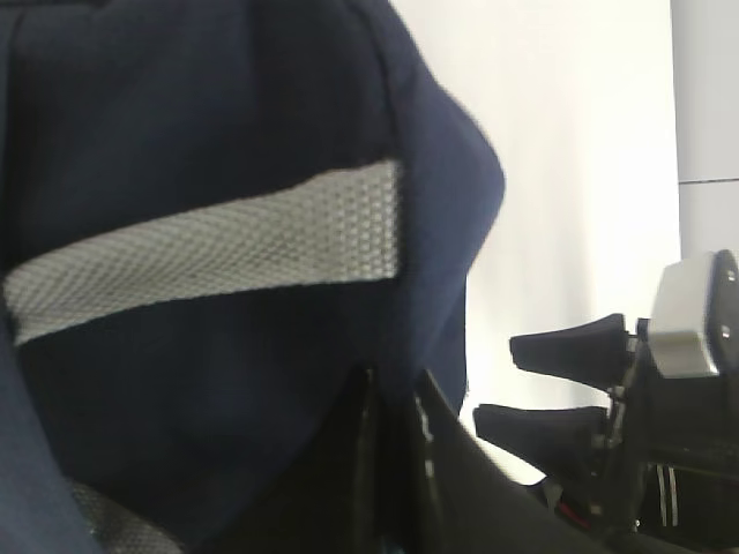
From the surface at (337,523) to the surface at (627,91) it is six hundred seventy-one millimetres.
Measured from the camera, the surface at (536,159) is five hundred thirteen millimetres away.
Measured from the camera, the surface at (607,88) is six hundred one millimetres away.
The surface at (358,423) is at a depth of ninety-two millimetres.
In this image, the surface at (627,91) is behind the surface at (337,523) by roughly five hundred sixty-seven millimetres.
